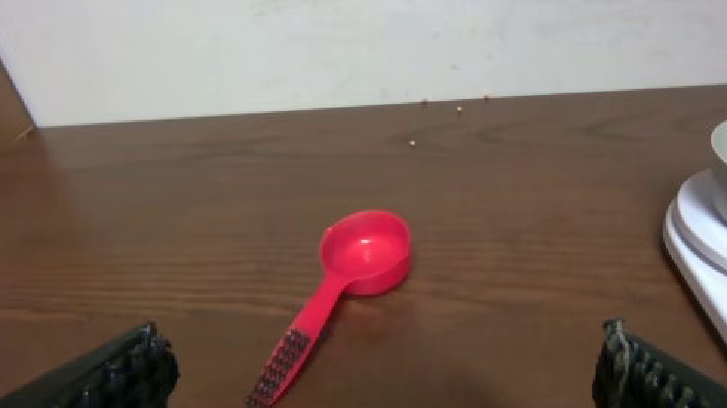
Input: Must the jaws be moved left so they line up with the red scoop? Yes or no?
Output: yes
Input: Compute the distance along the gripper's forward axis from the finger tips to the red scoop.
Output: about 237 millimetres
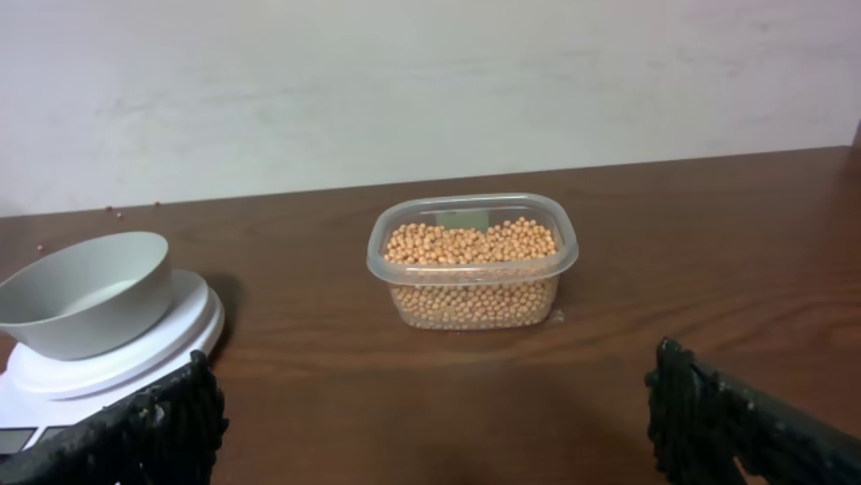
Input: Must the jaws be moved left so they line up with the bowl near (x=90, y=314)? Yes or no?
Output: yes
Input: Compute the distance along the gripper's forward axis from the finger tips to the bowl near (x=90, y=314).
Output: about 167 millimetres
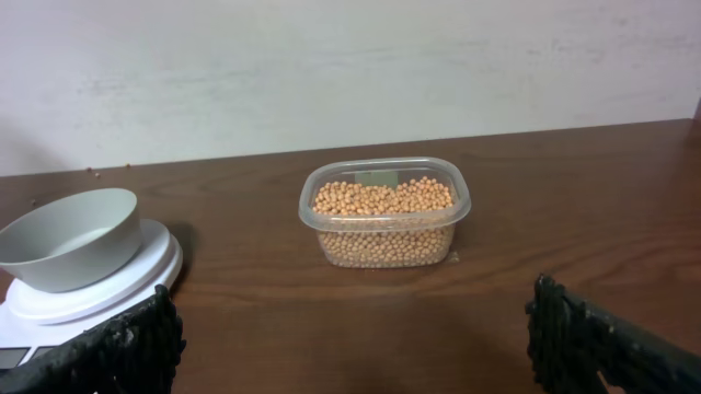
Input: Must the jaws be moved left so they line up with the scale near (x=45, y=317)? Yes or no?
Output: yes
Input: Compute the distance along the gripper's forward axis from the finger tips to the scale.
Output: about 149 millimetres
